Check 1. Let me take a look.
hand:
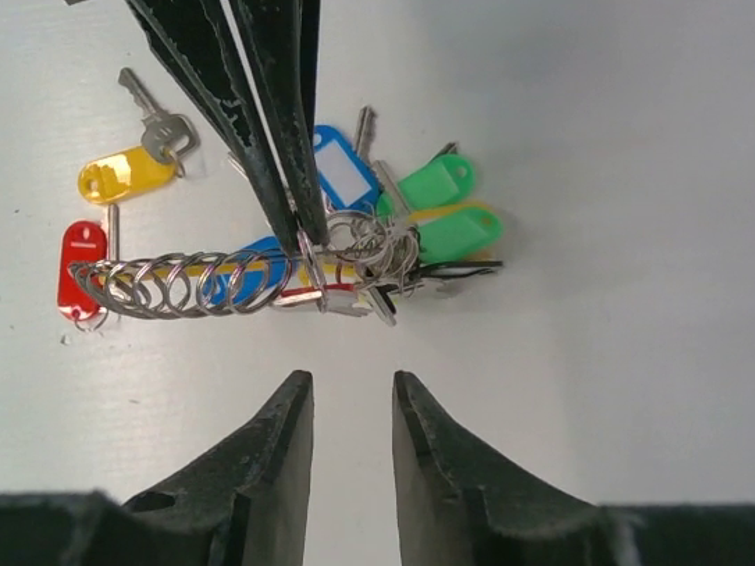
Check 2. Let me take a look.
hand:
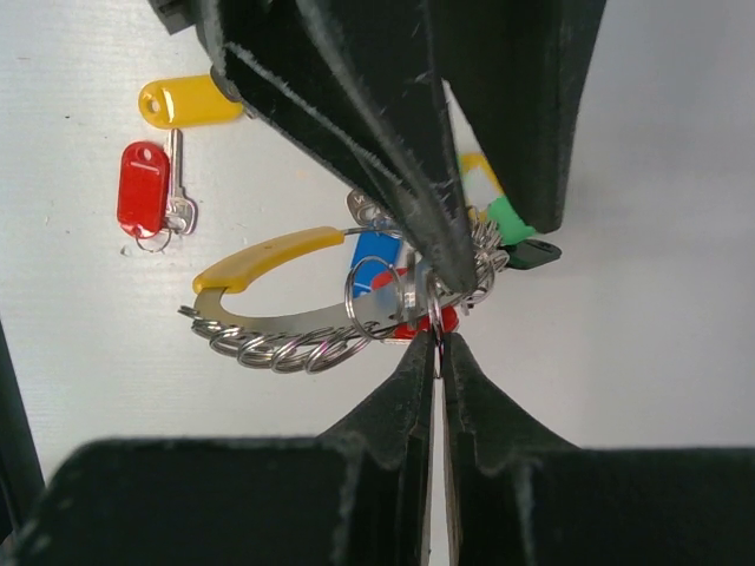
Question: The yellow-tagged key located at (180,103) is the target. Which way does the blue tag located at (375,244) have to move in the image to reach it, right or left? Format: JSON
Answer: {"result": "left"}

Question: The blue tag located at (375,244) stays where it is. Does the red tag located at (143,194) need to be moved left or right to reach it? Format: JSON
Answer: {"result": "right"}

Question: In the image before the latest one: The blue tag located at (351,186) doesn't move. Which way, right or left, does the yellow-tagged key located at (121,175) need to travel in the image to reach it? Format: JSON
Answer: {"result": "right"}

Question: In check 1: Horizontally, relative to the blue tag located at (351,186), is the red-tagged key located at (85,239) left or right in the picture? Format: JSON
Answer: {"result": "left"}

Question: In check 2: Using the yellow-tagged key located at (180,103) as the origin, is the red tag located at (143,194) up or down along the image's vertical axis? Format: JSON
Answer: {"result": "down"}

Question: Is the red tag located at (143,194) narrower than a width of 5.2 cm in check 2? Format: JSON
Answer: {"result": true}

